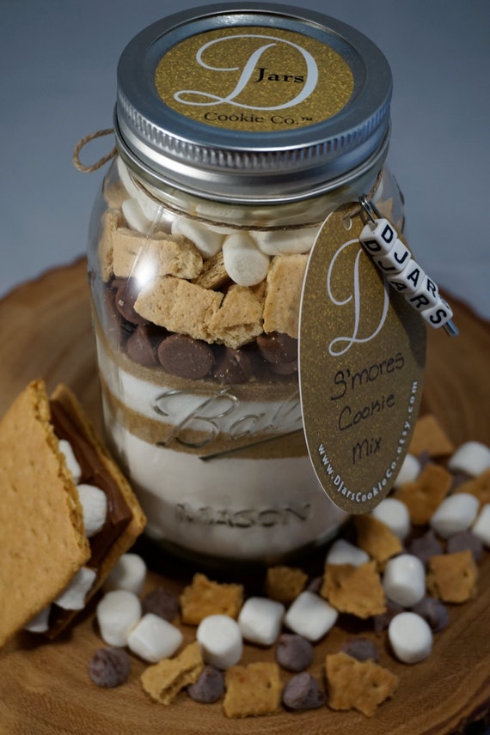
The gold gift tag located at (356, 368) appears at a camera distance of 44cm.
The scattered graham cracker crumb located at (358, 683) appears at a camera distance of 48cm.
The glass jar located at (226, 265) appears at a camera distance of 43cm.
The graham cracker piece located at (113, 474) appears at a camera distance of 51cm.
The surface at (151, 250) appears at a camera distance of 44cm.
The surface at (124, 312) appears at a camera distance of 46cm.
